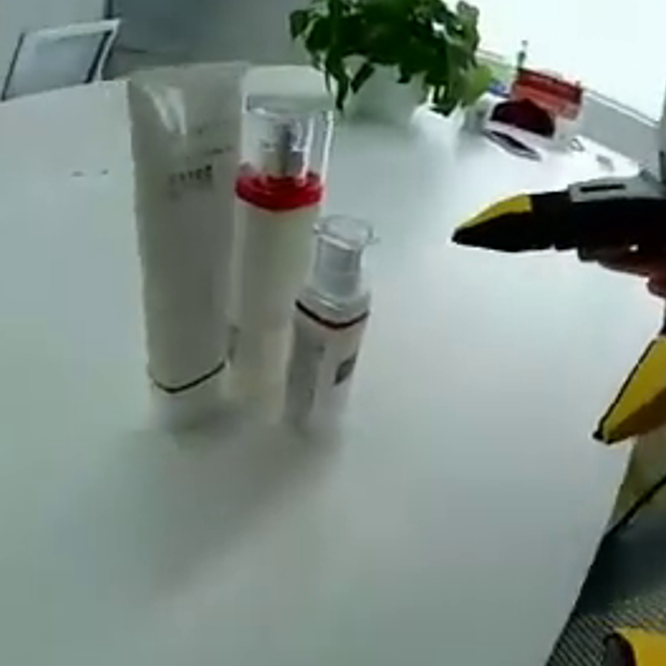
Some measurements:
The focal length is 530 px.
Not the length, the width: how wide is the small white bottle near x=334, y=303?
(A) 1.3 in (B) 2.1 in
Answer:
(A)
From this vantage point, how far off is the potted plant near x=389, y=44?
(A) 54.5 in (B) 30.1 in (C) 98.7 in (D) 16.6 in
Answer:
(B)
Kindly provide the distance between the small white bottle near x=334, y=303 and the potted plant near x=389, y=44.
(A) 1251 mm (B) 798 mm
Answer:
(B)
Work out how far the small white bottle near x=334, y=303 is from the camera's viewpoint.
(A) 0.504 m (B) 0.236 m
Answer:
(B)
